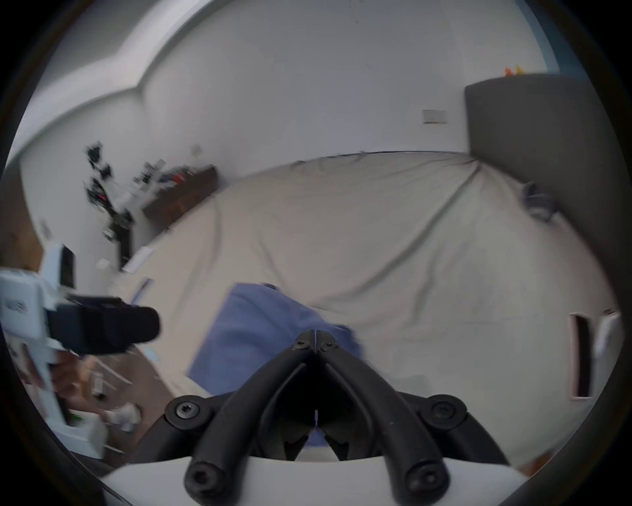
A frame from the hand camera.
camera-to-pixel column 390, row 129 distance: 41 inches
further back: pixel column 431, row 185 or pixel column 401, row 135: Pixel column 401, row 135
range to pixel column 213, row 245: 23 inches
pixel column 415, row 340 z-depth: 8 inches
distance camera to pixel column 197, row 123: 53 inches
camera range to pixel column 218, row 103: 46 inches
